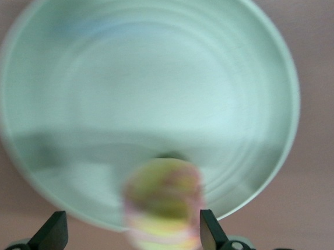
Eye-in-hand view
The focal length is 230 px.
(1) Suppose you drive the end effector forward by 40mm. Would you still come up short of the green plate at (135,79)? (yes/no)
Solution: No
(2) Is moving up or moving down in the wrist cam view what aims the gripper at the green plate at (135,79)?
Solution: up
